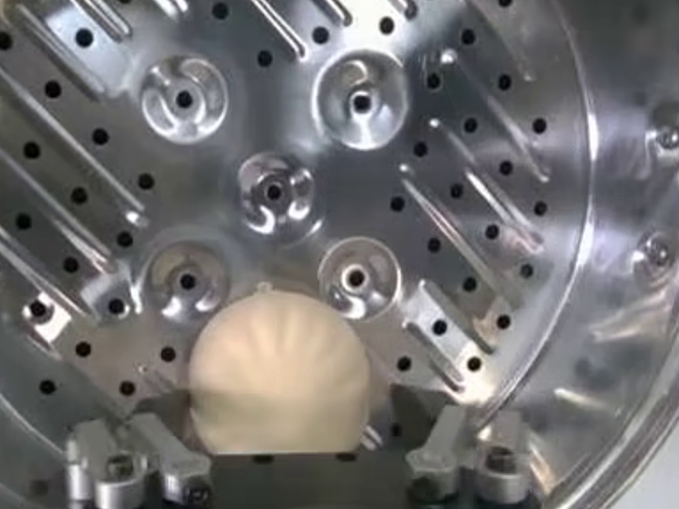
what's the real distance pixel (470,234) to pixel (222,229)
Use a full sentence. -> A straight line from pixel (470,234) to pixel (222,229) would be 109 millimetres long.
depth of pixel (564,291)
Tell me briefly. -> The photo places pixel (564,291) at a depth of 271 millimetres.
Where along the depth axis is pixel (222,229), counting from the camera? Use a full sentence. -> Seen from the camera, pixel (222,229) lies at a depth of 239 millimetres.
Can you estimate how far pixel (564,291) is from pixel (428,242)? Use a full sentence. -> The vector from pixel (428,242) to pixel (564,291) has a length of 66 millimetres.
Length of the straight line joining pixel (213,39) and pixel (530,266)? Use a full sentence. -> Measured in 3D, the distance from pixel (213,39) to pixel (530,266) is 169 millimetres.
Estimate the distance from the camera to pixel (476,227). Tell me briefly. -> The camera's distance to pixel (476,227) comes out to 266 millimetres.
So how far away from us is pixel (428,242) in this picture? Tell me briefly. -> Pixel (428,242) has a depth from the camera of 262 millimetres.
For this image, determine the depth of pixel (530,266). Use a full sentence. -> From the viewpoint of this photo, pixel (530,266) is 274 millimetres away.
